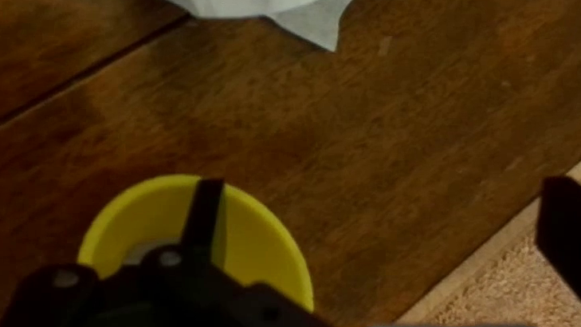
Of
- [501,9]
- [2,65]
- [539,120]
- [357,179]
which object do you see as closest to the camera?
[2,65]

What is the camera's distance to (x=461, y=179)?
234mm

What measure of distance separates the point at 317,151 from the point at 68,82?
8.4 cm

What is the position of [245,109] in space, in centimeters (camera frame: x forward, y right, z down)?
(18.4, -1.4, -1.7)

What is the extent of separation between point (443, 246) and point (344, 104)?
0.248ft

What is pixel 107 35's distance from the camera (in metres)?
0.160

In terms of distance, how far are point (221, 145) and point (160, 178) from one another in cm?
2.5

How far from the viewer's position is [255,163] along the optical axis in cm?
18.9

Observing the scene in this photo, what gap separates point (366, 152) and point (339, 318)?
0.199ft

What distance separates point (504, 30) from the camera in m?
0.233

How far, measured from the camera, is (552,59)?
9.79 inches

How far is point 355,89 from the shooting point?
20.3cm

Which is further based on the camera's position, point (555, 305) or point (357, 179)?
point (555, 305)

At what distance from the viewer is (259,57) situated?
0.600 ft

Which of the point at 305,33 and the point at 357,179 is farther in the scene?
the point at 357,179

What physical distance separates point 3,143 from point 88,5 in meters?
0.043

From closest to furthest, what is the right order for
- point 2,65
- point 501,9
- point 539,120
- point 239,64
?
point 2,65
point 239,64
point 501,9
point 539,120

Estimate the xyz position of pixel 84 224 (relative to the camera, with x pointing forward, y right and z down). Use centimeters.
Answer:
(16.6, -5.8, 1.7)

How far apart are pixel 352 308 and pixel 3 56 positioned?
5.67 inches

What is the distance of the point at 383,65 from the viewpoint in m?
0.207

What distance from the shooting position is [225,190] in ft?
0.496

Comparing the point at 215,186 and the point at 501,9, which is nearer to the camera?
the point at 215,186

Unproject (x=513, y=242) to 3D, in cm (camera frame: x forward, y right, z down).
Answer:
(25.1, 9.3, 3.3)
